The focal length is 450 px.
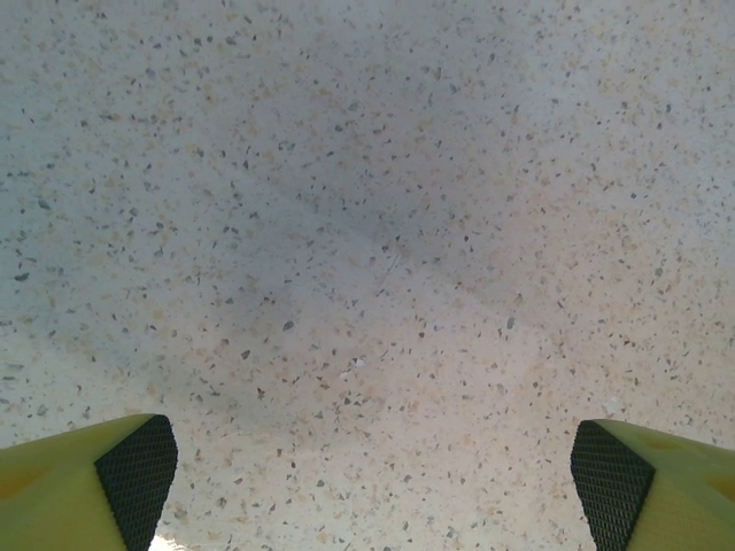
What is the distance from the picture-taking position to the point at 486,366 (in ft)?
0.623

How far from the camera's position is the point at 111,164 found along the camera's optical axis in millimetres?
161

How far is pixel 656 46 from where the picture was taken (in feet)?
0.740

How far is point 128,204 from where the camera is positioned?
16.1 cm

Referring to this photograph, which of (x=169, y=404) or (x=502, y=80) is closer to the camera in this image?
(x=169, y=404)

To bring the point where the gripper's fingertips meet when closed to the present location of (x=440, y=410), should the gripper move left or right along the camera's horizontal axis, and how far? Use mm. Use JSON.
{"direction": "right", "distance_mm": 29}

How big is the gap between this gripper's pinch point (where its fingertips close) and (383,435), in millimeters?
89

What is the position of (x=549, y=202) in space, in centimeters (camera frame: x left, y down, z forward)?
(-8.3, -3.3, 20.4)

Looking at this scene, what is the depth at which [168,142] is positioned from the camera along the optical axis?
16.6cm

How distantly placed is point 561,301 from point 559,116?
0.284ft

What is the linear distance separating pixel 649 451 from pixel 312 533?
0.134 metres

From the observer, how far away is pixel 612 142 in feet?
0.704

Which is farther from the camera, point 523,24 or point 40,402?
point 523,24

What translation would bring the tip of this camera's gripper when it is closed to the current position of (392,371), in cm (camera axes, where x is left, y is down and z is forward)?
(-0.9, 0.5, 8.7)

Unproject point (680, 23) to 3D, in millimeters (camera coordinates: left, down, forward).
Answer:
(-163, -131, 230)

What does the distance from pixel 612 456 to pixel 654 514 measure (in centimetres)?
1.2

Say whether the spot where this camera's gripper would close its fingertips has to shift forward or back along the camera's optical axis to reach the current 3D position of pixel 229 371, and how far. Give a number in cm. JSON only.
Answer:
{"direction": "forward", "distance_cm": 7.2}

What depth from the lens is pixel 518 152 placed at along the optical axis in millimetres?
202

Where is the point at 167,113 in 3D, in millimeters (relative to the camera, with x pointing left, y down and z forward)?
(75, -61, 167)

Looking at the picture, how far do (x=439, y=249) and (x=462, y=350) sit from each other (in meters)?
0.044

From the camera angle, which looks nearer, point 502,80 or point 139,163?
point 139,163

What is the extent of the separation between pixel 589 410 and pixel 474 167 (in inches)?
4.76

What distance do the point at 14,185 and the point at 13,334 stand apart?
51mm

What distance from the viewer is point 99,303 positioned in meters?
0.157

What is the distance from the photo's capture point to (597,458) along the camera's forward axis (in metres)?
0.084
